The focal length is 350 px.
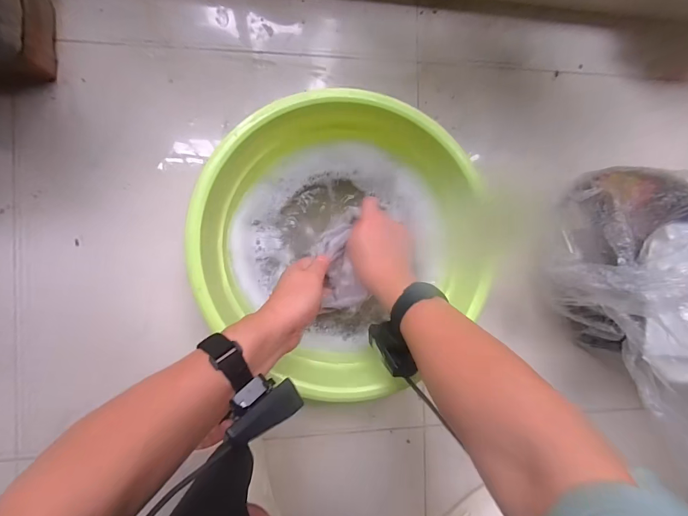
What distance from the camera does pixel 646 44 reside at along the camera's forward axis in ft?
1.966

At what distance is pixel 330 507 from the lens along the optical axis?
0.614 metres

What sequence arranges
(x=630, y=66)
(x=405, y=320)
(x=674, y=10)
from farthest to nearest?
1. (x=630, y=66)
2. (x=674, y=10)
3. (x=405, y=320)

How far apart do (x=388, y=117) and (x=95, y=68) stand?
0.419 meters

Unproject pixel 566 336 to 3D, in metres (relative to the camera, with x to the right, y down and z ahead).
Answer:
(0.375, 0.132, 0.596)

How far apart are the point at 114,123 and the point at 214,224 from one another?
0.240 meters

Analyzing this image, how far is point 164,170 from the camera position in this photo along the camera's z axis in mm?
536

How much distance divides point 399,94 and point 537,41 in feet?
0.822

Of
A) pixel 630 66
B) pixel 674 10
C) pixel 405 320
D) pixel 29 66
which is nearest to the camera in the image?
pixel 405 320

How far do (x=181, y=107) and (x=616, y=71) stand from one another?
735 mm

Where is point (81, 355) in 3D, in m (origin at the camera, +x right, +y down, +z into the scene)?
(-0.383, 0.141, 0.516)

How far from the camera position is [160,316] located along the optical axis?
539 millimetres

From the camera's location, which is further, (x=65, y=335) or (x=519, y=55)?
(x=519, y=55)

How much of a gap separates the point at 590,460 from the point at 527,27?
65.0cm

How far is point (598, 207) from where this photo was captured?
506 millimetres

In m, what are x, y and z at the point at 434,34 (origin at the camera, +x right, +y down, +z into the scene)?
(0.147, -0.362, 0.575)

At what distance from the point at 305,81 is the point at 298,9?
0.102 m

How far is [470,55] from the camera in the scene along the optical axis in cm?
59.5

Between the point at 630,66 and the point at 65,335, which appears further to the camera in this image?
the point at 630,66

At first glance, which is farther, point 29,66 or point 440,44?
point 440,44

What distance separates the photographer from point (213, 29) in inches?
20.60

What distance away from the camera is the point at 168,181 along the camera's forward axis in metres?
0.541

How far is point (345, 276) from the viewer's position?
0.462 meters
